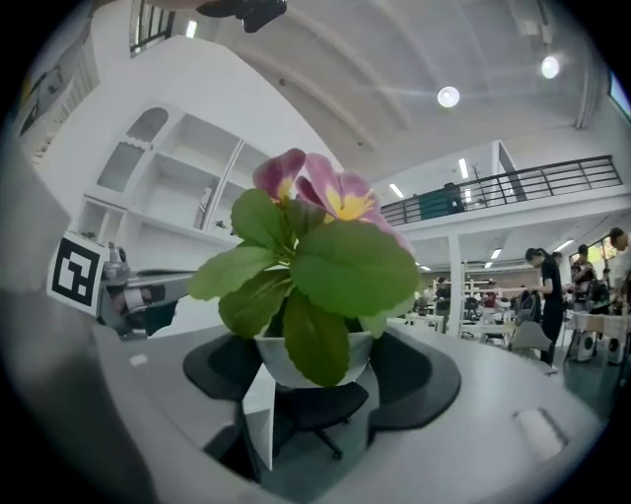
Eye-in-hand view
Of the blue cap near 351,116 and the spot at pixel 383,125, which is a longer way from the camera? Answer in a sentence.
There isn't a blue cap in this view.
Which one's nearer, the spot at pixel 322,373 or the spot at pixel 390,157? Answer in a sentence.
Weighing the spot at pixel 322,373 against the spot at pixel 390,157 for camera distance, the nearer is the spot at pixel 322,373.
What depth would a depth sensor at the camera report for the spot at pixel 440,185? Round it. Answer in a sentence.
From the viewpoint of this photo, the spot at pixel 440,185 is 3.2 meters away.
